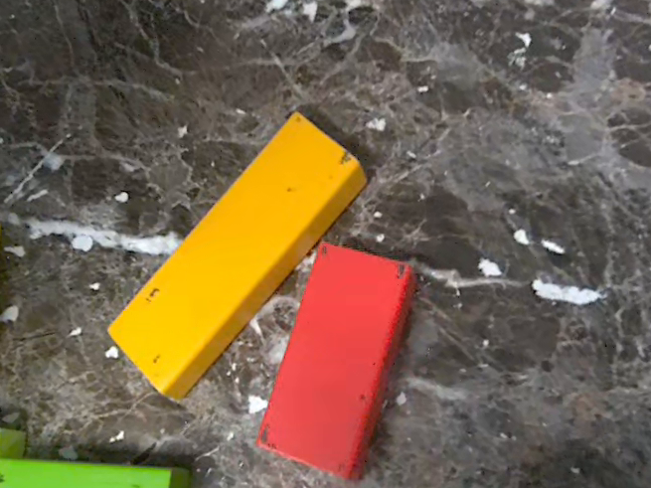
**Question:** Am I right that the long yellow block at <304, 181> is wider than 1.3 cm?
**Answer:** yes

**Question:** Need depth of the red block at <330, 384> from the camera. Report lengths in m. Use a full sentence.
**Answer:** The red block at <330, 384> appears at a camera distance of 0.191 m.

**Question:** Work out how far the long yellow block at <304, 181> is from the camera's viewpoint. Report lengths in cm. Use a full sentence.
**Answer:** The estimated depth of the long yellow block at <304, 181> from the camera is 20.9 cm.

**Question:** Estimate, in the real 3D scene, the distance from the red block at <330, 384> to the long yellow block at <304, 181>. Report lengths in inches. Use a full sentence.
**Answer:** The straight-line distance between the red block at <330, 384> and the long yellow block at <304, 181> is 2.4 in.

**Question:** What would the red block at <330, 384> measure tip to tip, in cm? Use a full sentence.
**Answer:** The estimated length of the red block at <330, 384> is 5.9 cm.

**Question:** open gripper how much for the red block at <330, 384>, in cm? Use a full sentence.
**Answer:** Width-wise, the red block at <330, 384> comes in at 3.0 cm.

